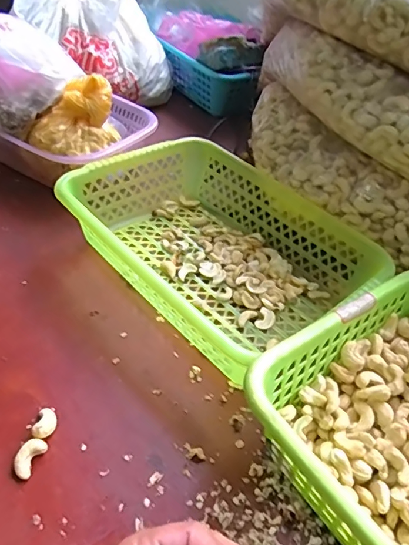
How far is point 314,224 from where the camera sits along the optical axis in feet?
1.740

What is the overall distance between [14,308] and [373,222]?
40.3 cm

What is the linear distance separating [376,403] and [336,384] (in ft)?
0.115

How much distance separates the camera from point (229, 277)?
0.525m

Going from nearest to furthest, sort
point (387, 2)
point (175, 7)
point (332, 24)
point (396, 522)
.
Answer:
point (396, 522) → point (387, 2) → point (332, 24) → point (175, 7)

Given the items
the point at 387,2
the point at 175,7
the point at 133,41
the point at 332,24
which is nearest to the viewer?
the point at 387,2

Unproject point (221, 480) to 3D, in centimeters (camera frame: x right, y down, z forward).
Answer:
(1.4, 16.6, 36.1)

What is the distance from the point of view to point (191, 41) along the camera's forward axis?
0.889 metres

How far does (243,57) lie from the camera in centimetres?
79.6

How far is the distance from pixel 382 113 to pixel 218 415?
35.0cm

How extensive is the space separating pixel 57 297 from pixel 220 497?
0.856 ft

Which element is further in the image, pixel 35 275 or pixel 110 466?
pixel 35 275

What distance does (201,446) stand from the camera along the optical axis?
37.8 cm

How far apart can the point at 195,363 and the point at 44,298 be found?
176mm

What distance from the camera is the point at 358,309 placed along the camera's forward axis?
1.299ft

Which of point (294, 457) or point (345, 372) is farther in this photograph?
point (345, 372)

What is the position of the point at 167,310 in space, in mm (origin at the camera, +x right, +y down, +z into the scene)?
(-38, 39, 456)

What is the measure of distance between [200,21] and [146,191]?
0.452 metres

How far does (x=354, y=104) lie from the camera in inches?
19.27

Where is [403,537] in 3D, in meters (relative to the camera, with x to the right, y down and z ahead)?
(0.144, 0.192, 0.328)

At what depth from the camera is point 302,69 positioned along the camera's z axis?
1.785 feet

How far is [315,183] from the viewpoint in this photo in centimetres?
54.3

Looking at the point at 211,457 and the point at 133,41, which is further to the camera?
the point at 133,41
